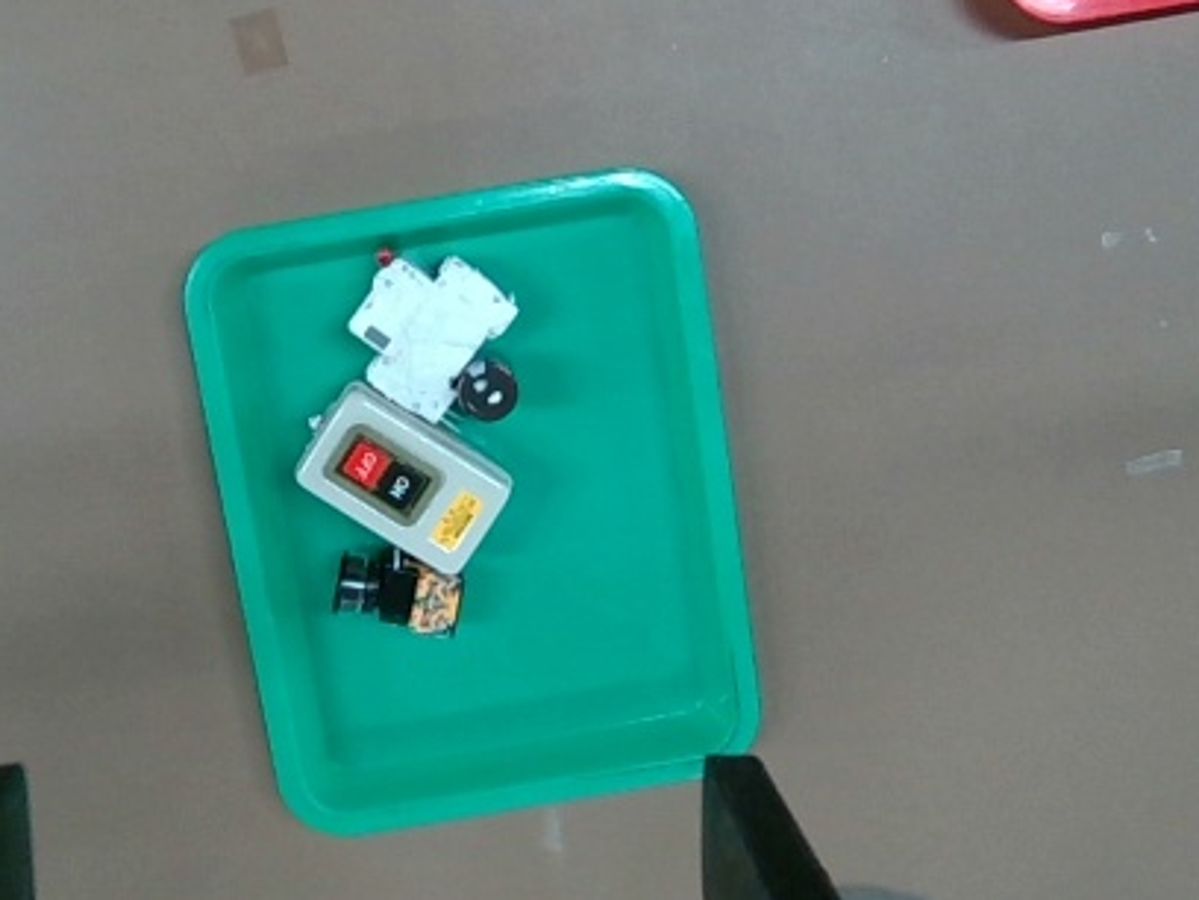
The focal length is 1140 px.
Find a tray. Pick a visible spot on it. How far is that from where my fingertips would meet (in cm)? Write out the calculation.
Where the fingertips would meet: pixel (373, 781), depth ~ 16.4 cm
Tray: pixel (595, 669), depth ~ 63.5 cm
Forward = object depth - fingertip depth = 63.5 - 16.4 = 47.1 cm
Right of the fingertips ~ 9.4 cm
Down from the fingertips ~ 11.5 cm
Total distance = sqrt(forward**2 + right**2 + down**2) = sqrt(47.1**2 + 9.4**2 + 11.5**2) = 49.4 cm
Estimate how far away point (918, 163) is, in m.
0.60
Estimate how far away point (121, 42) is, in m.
0.59
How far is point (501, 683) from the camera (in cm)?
63.6
